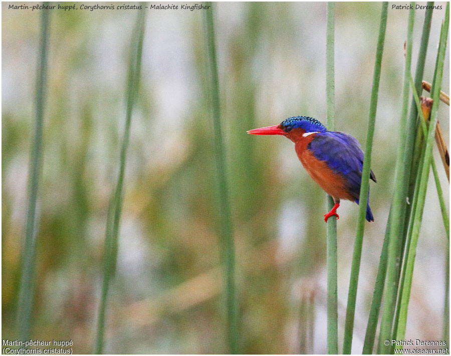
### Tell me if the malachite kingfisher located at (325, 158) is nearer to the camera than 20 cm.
Nope.

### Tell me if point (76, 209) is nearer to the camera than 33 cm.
Nope.

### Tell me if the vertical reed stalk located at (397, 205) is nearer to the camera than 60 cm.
Yep.

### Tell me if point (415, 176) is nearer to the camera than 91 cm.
Yep.

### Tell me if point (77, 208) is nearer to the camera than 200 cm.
Yep.

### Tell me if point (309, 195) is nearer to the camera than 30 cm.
Nope.

